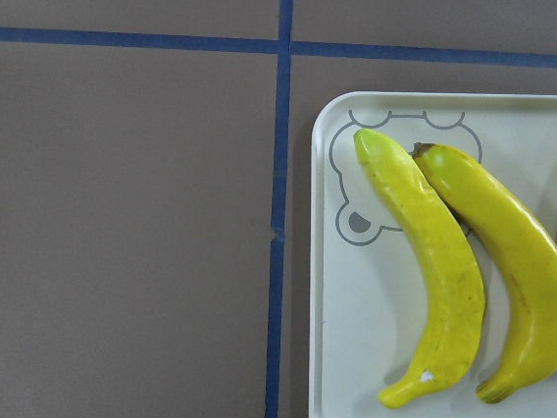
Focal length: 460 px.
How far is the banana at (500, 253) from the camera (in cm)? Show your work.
True span ≈ 16.4 cm
Opposite edges: (476, 161), (535, 382)
Span in the image = √((535 − 476)² + (382 − 161)²) = 229 px
Distance = focal length × true span ÷ span in the image = 460 × 16.4 ÷ 229 = 32.9 cm
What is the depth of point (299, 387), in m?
0.34
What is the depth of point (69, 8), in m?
0.32
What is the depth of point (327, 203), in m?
0.33
